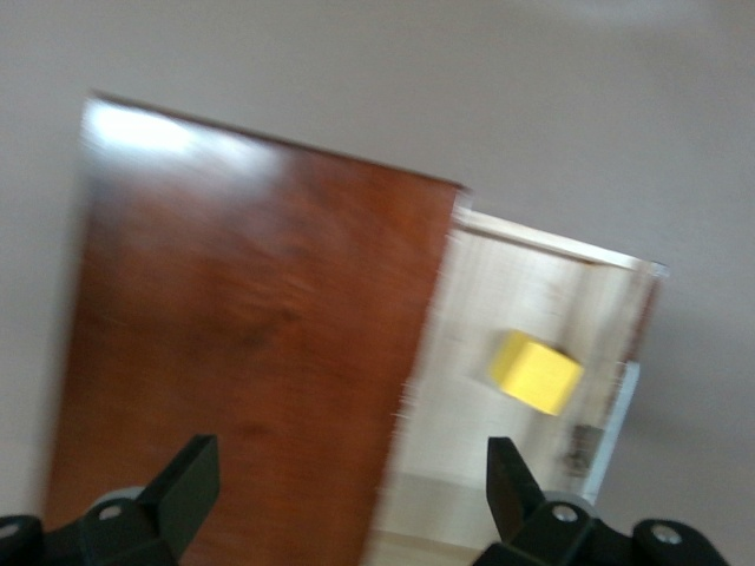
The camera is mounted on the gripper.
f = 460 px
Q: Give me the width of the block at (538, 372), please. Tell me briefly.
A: 3.0 in, roughly.
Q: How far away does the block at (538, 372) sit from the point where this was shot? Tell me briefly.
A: Approximately 15.7 in.
